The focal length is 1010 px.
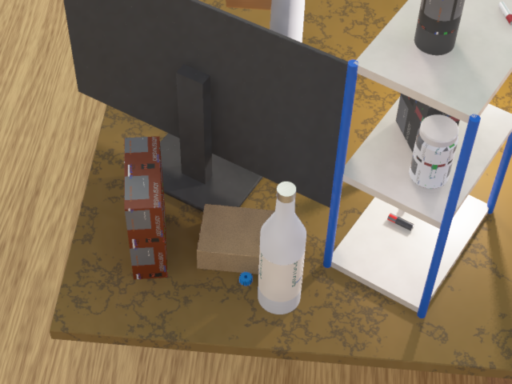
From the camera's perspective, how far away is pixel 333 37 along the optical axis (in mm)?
2238

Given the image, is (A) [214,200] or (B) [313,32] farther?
(B) [313,32]

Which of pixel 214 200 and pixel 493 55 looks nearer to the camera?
pixel 493 55

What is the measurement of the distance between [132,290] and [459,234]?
0.612 meters

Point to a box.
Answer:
(230,238)

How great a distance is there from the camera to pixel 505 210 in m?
1.935

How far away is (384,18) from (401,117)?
648 millimetres

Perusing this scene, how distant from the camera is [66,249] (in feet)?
9.852

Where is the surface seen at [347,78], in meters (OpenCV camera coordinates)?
(0.134, -0.167, 1.474)

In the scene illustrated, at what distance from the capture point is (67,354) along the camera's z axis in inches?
109.35

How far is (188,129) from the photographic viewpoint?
1.852 m

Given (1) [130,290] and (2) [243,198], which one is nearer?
(1) [130,290]

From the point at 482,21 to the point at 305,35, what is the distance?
0.760m

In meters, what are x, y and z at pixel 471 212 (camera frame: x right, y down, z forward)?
(0.408, 0.039, 1.911)

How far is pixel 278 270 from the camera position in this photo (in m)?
1.673

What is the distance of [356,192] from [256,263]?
27.8 cm

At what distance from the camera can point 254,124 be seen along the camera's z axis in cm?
178.4

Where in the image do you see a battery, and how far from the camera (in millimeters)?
[400, 222], 1876 millimeters

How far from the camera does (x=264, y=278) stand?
1712mm
